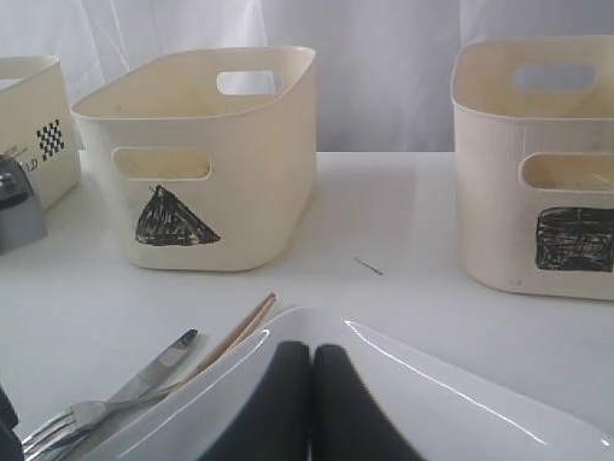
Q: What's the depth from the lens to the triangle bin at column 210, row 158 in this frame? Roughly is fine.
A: about 18 inches
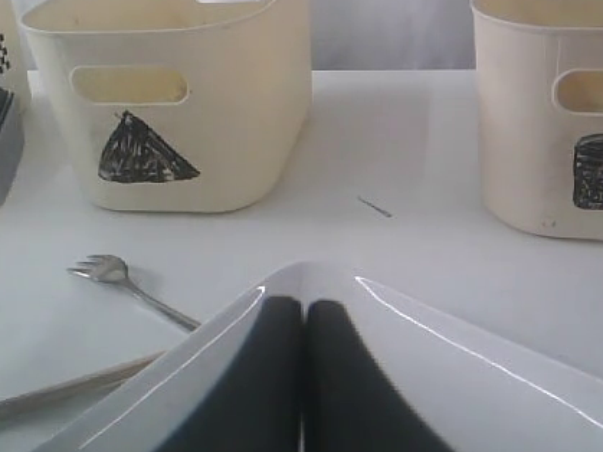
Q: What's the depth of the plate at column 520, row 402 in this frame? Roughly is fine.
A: about 14 inches
